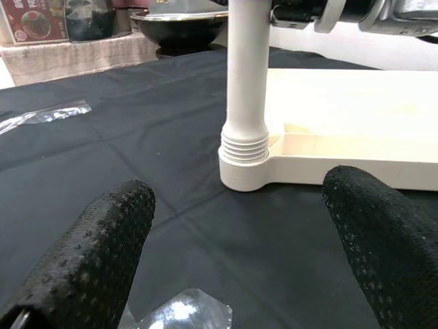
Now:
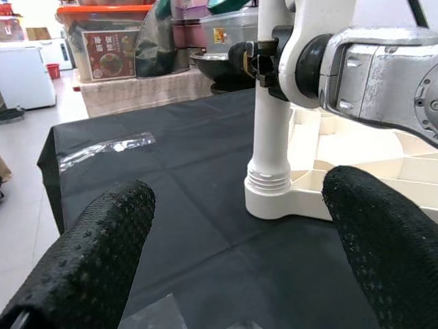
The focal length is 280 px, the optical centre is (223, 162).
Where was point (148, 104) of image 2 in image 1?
[87, 72]
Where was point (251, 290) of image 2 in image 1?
[196, 259]
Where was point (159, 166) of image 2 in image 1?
[96, 137]
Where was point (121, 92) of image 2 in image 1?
[53, 59]
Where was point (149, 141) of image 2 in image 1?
[84, 110]
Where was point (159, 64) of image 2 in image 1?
[96, 25]
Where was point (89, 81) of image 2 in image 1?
[12, 45]
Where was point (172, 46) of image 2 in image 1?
[110, 6]
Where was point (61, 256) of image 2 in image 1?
on the gripper
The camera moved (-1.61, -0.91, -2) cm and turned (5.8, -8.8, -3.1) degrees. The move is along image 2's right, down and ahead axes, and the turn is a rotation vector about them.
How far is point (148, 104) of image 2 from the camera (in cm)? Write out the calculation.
Match in image 1: (87, 72)
Lens distortion: small
Without the rotation = (87, 72) rotated by (-5.8, 8.8, 3.1) degrees = (143, 101)
Shift in x = 143 − 148 = -5 px, too small to triangulate
Depth ≈ 115.8 cm
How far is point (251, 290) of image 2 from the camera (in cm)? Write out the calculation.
Match in image 1: (196, 259)
Lens distortion: small
Without the rotation = (196, 259) rotated by (-5.8, 8.8, 3.1) degrees = (233, 291)
Shift in x = 233 − 251 = -18 px
Pixels from centre = 233 − 223 = 10 px
Depth = (focal length × move right − pixels from centre × move ahead) ÷ shift = (280 × (-1.61) − 10 × (-2)) ÷ (-18) = (-450.8 − (-20)) ÷ (-18) = -430.8 ÷ (-18) = 23.9 cm
